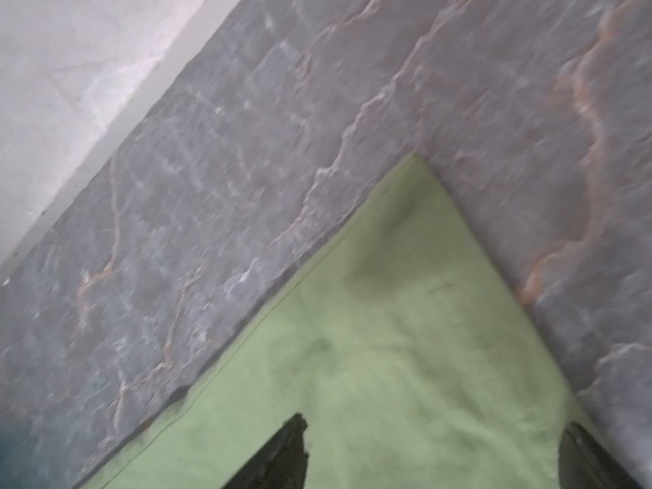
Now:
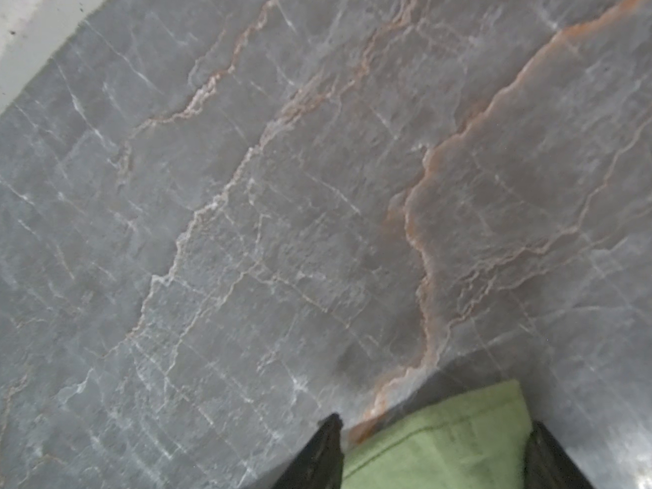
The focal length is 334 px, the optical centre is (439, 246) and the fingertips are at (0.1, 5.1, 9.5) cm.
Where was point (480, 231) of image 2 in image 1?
out of view
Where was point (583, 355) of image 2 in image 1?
out of view
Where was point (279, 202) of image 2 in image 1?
[444, 85]
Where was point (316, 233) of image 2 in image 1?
[479, 111]
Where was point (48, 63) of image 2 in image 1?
out of view
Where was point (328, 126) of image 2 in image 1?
[500, 5]
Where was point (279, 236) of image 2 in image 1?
[441, 119]
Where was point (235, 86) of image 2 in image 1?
out of view
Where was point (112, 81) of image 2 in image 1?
out of view
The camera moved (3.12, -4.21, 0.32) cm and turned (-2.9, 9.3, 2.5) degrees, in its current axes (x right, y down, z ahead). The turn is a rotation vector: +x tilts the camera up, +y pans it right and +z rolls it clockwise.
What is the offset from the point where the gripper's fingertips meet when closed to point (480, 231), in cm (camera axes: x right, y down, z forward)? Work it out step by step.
In image 1: out of view, so can't triangulate
Depth ≈ 9.2 cm
Right of the camera = (x − centre x) × depth / focal length = (480 − 439) × 9.2 / 334 = 1.1 cm
Down from the camera = (y − centre y) × depth / focal length = (231 − 246) × 9.2 / 334 = -0.4 cm
From the fingertips = (right, down, depth) − fingertips = (1.1, -0.4, 9.2) − (0.1, 5.1, 9.5) = (1.0, -5.5, -0.3) cm
Would the fingertips close on that exact spot? no
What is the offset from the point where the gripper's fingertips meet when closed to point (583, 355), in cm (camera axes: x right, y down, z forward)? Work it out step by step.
In image 1: out of view, so can't triangulate
Depth ≈ 9.0 cm
Right of the camera ≈ 3.9 cm
Down from the camera ≈ 2.7 cm
From the fingertips = (right, down, depth) − fingertips = (3.9, 2.7, 9.0) − (0.1, 5.1, 9.5) = (3.8, -2.4, -0.5) cm
Would the fingertips close on that exact spot? no
